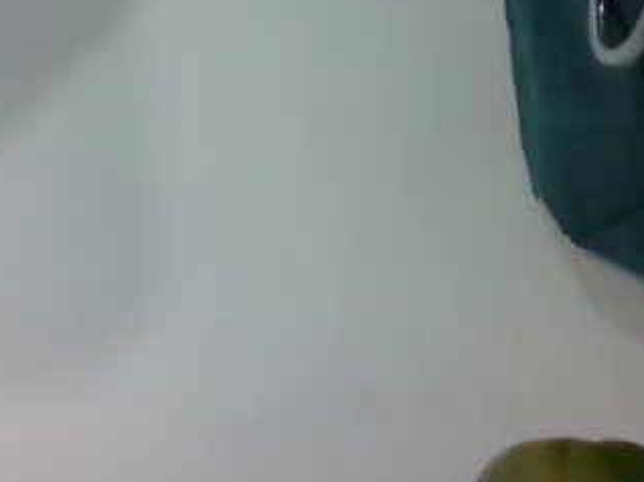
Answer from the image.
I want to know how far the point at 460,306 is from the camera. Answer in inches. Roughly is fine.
Approximately 13 inches.
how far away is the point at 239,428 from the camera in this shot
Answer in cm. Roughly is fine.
The point at 239,428 sits about 31 centimetres away.
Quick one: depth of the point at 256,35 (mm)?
Roughly 349 millimetres from the viewpoint.
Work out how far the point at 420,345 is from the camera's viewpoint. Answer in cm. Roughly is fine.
Around 32 centimetres.
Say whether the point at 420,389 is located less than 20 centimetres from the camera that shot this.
no
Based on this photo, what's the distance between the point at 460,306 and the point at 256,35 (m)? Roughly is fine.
Looks like 0.10 metres.
